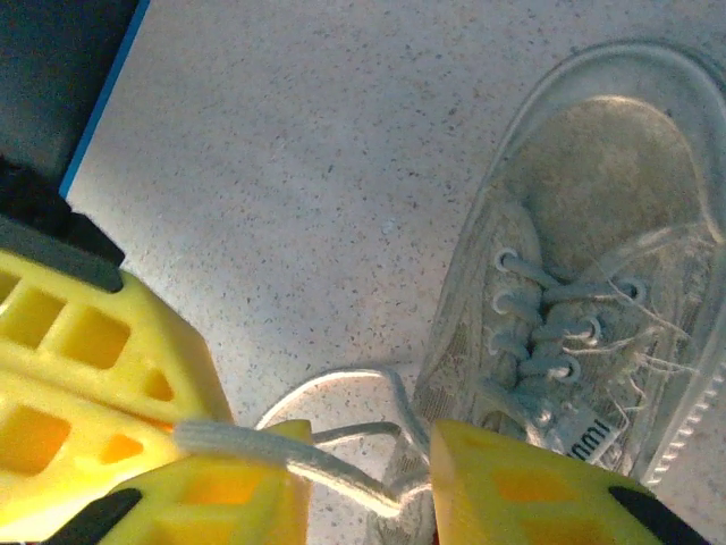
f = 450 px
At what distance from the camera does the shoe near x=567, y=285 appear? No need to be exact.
about 14 centimeters
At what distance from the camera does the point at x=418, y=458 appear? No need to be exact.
about 15 centimeters
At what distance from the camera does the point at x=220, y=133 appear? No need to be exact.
about 37 centimeters
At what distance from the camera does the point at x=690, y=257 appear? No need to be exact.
about 13 centimeters
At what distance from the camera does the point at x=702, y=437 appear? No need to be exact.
about 15 centimeters
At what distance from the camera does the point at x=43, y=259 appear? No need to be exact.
about 9 centimeters
